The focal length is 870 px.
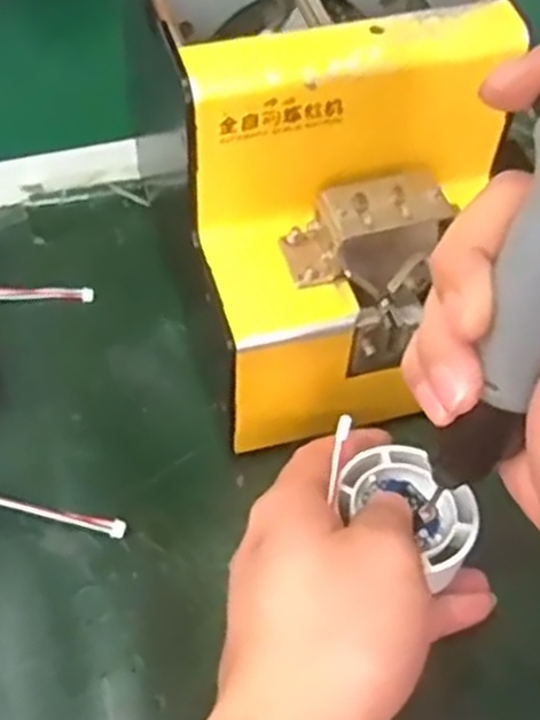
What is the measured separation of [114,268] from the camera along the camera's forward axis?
43.3cm

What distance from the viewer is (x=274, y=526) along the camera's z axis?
0.267m

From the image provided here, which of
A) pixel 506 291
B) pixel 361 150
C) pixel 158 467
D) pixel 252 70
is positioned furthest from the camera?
pixel 158 467

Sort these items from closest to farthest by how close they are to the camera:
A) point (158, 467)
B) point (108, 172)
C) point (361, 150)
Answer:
point (361, 150)
point (158, 467)
point (108, 172)

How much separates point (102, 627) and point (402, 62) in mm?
226

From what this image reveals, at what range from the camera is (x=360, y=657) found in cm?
23.3

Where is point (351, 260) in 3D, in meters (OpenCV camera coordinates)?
(0.030, -0.036, 0.325)

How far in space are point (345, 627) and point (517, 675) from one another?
0.381 ft

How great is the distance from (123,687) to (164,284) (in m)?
0.200

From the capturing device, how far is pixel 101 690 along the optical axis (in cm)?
30.1

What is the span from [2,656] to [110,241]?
0.218m

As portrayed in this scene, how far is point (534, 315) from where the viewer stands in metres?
0.226

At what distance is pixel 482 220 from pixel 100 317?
22.4cm

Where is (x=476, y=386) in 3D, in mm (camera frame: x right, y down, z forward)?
(55, 7, 236)

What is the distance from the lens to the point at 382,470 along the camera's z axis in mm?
330

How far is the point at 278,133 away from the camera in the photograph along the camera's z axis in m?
0.312

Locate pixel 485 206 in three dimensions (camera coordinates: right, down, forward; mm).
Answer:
(57, -41, 237)

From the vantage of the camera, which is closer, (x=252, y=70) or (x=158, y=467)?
(x=252, y=70)

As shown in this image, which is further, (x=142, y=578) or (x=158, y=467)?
(x=158, y=467)

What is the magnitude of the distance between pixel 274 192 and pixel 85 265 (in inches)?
5.61

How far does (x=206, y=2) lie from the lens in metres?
0.357

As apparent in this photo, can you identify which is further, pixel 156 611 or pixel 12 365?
pixel 12 365

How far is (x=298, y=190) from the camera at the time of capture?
0.331 m
